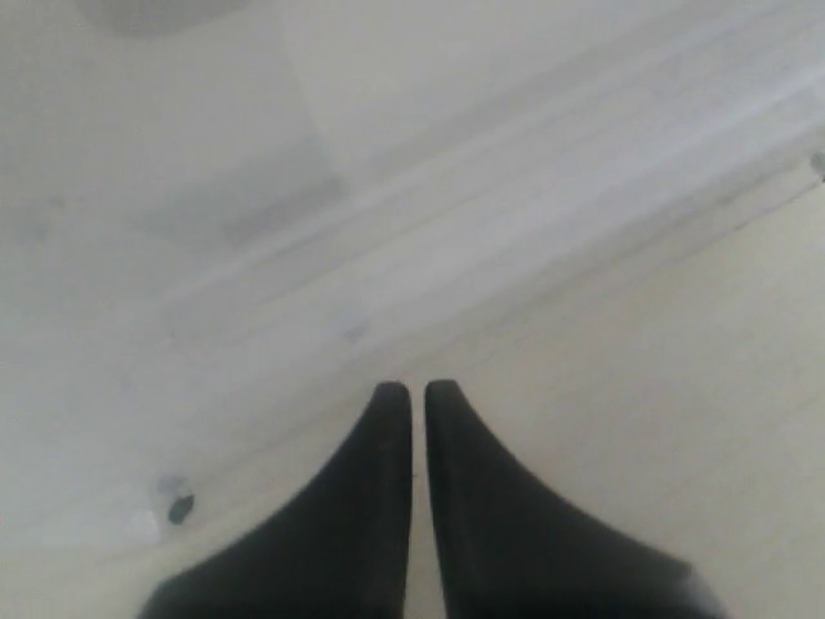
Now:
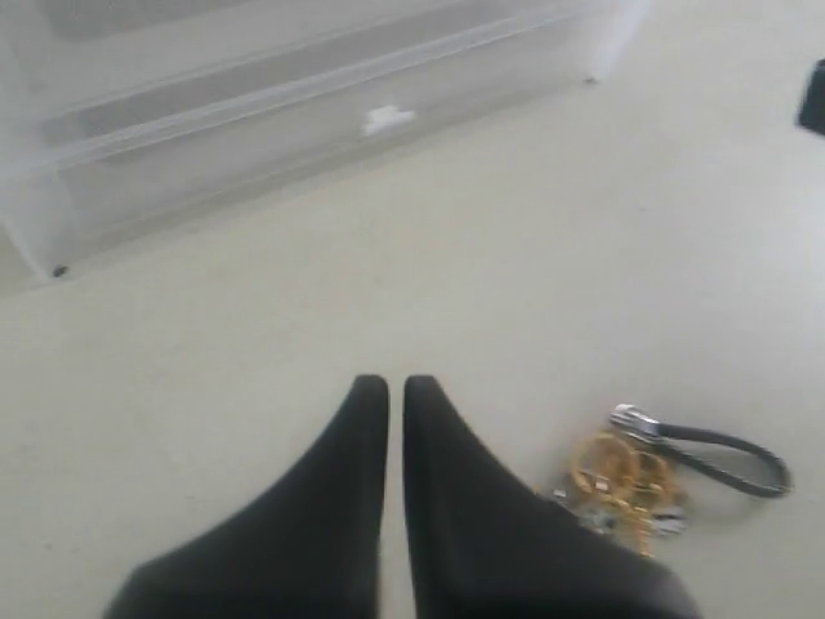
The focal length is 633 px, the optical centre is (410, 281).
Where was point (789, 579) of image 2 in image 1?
out of view
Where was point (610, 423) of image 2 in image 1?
out of view
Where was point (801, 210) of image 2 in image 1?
out of view
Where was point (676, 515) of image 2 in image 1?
out of view
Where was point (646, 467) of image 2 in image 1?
out of view
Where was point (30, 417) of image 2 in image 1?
out of view
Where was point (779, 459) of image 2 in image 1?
out of view
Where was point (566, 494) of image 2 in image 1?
out of view
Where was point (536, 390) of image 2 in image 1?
out of view
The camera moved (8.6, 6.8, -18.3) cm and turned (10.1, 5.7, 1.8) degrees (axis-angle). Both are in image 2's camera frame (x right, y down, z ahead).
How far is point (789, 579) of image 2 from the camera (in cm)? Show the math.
Same point in image 1: out of view, so can't triangulate
Estimated depth ≈ 28.0 cm
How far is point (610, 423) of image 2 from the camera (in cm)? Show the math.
Same point in image 1: out of view, so can't triangulate
Estimated depth ≈ 30.7 cm
